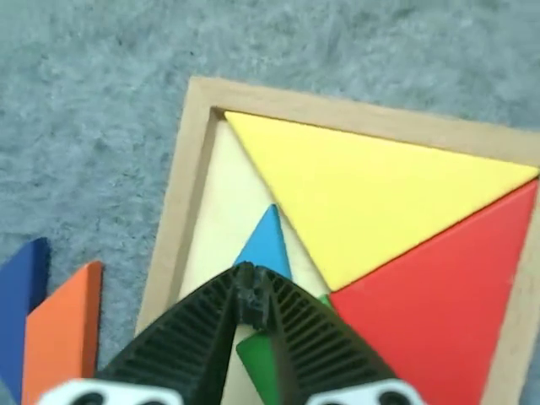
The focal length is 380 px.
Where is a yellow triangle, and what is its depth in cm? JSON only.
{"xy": [360, 197], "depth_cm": 11.7}
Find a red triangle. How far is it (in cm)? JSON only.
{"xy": [430, 308], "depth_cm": 11.2}
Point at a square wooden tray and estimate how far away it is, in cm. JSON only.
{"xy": [186, 259], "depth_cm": 13.7}
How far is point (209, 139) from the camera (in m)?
0.133
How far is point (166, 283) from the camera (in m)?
0.133
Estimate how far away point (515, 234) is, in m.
0.107
